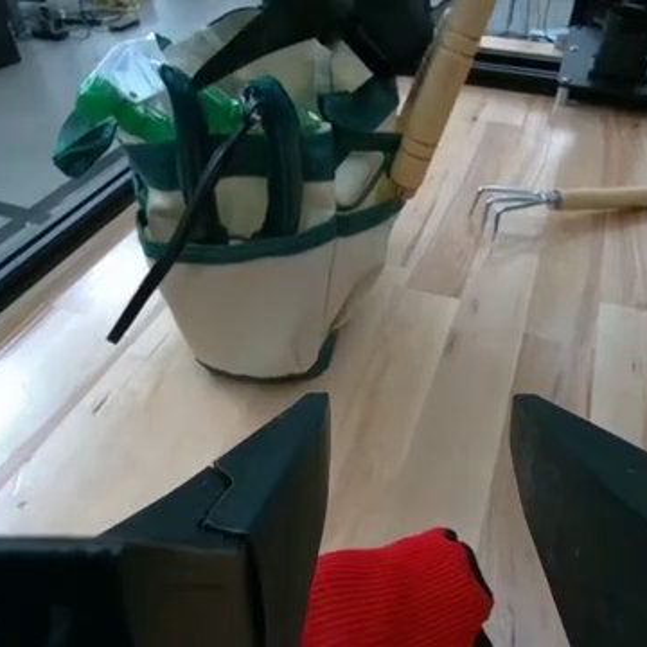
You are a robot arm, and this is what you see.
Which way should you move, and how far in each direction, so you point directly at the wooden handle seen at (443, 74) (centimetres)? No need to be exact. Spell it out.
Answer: Right by two centimetres / up by seven centimetres.
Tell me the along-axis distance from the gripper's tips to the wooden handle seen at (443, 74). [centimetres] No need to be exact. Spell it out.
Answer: Seventeen centimetres.
